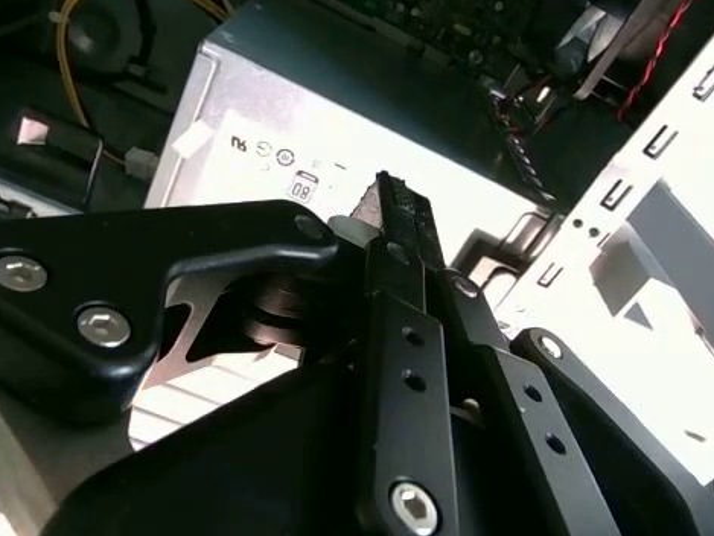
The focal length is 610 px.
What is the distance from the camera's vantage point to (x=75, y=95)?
287 millimetres

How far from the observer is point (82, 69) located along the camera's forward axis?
346mm

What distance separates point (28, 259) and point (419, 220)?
93 millimetres

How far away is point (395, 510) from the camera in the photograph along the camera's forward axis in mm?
64

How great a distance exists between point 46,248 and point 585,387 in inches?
3.60

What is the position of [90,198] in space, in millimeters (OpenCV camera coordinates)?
(-104, -27, 233)

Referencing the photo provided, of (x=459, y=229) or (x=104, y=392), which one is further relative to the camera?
(x=459, y=229)

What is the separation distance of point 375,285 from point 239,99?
121 millimetres

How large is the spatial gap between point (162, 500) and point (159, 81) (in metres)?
0.335

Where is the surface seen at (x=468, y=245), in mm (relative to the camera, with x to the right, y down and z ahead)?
(43, -9, 233)

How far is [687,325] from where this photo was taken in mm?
444

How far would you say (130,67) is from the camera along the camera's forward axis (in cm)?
34.8

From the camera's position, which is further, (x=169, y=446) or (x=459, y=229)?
(x=459, y=229)

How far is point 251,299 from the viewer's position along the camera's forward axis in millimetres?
114

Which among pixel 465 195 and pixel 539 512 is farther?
pixel 465 195

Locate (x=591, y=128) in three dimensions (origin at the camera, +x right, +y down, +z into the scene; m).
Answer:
(0.089, -0.053, 0.228)

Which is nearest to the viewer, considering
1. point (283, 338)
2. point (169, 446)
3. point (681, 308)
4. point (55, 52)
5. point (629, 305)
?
point (169, 446)

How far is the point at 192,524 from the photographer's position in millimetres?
61

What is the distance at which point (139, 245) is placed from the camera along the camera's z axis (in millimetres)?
90

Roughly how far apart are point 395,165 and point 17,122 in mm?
137

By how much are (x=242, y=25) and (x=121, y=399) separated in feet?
0.620

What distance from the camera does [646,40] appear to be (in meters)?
0.189

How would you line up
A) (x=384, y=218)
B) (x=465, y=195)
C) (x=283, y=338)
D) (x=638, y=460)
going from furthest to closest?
(x=465, y=195) → (x=384, y=218) → (x=283, y=338) → (x=638, y=460)
